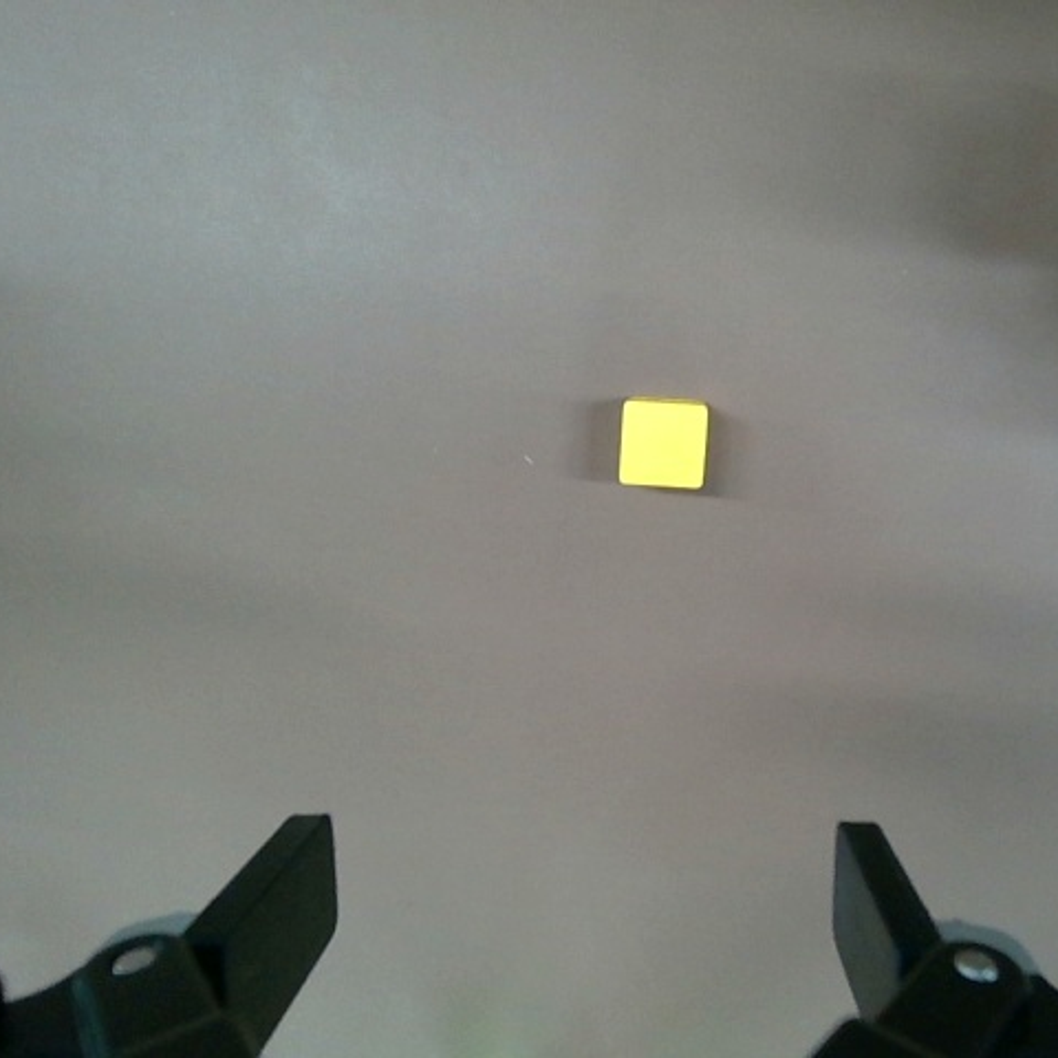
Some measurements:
The real width of the yellow block seen at (660, 430) is roughly 0.049 m.
The distance from the camera to the yellow block seen at (660, 430) is 0.502 m.
